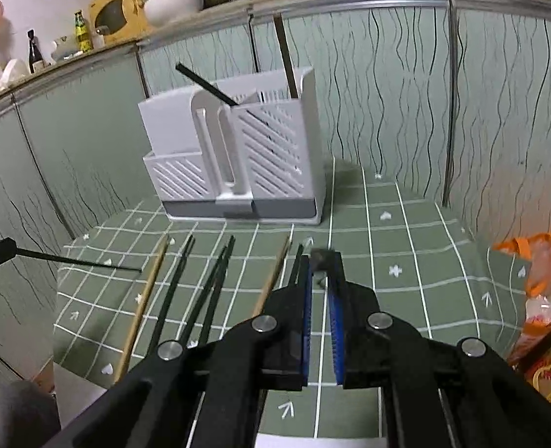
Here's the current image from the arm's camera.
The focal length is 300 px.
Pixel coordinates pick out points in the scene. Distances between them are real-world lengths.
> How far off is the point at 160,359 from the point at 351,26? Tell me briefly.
Somewhere around 635 mm.
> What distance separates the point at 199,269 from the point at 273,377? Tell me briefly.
Just about 305 mm.
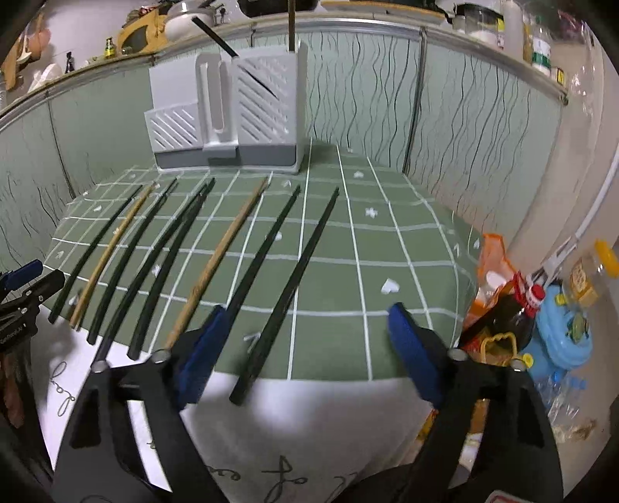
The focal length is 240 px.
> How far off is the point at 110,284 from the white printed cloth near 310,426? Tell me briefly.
Somewhere around 201 mm.
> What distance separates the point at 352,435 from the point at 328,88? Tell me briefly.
Just about 656 mm.
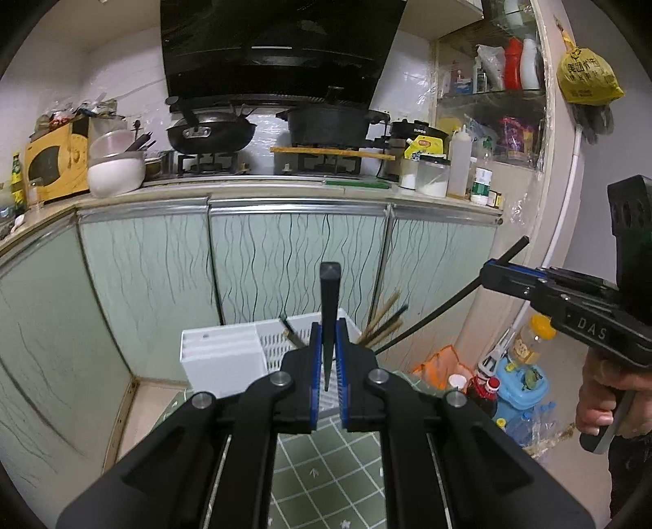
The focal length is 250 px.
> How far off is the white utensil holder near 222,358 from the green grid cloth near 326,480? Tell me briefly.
Somewhere around 243 mm.
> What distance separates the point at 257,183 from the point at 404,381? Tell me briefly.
Just about 588 mm.
